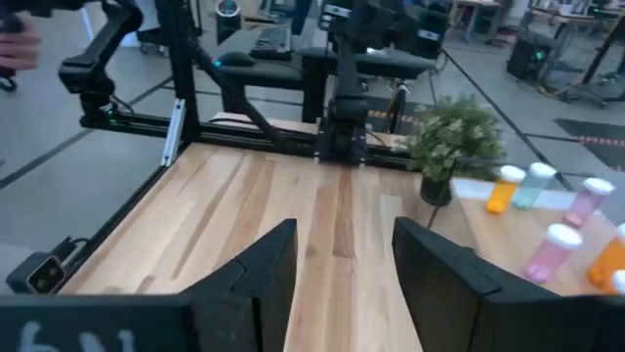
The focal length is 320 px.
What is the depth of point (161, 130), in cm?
76.8
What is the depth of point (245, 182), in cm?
65.6
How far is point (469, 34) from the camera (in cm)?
557.0
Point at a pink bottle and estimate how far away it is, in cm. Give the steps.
Position in the image: (562, 240)
Edges: (541, 244), (561, 263)
Span in pixels = √((561 − 541)² + (263 − 244)²) = 28 px
True span ≈ 2.7 cm
Depth = focal length × true span ÷ span in pixels = 320 × 2.7 ÷ 28 = 30.9 cm
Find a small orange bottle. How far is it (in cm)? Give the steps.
Position in the image: (511, 174)
Edges: (496, 213), (515, 166)
Span in pixels = √((515 − 496)² + (213 − 166)²) = 51 px
True span ≈ 6.5 cm
Depth = focal length × true span ÷ span in pixels = 320 × 6.5 ÷ 51 = 40.8 cm
